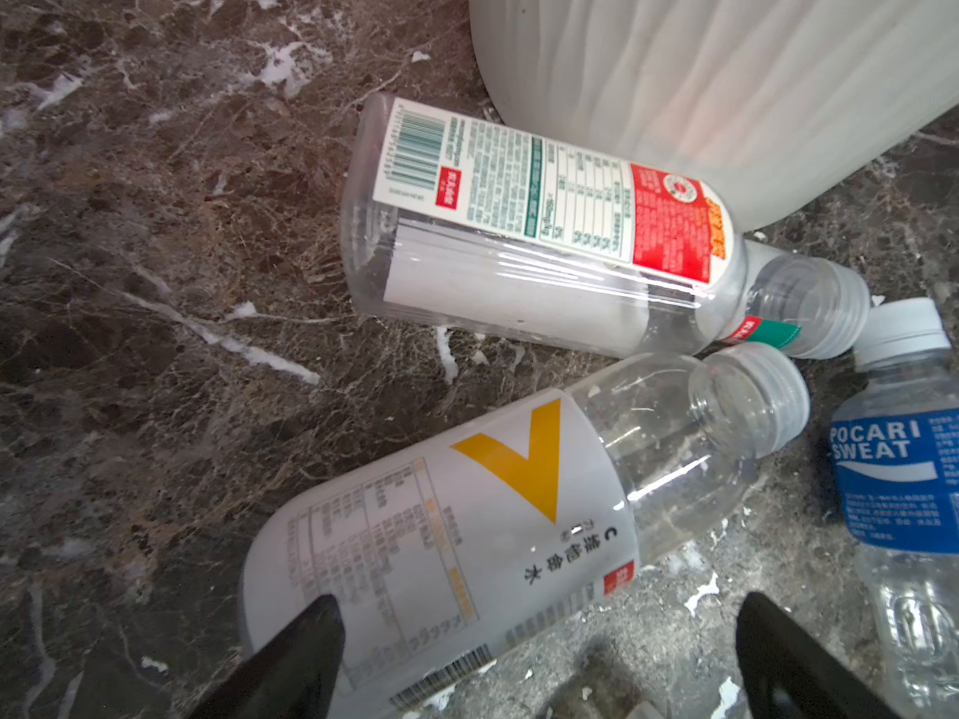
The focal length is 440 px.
In the camera's view, which way would the blue-labelled bottle @ (956, 520) need to slide to line up with the yellow-marked bottle @ (503, 522): right or left?
Answer: Left
On a mirror-reversed display of this view, which side of the blue-labelled bottle @ (956, 520) would the yellow-marked bottle @ (503, 522) show up on, left or right?
Answer: Right
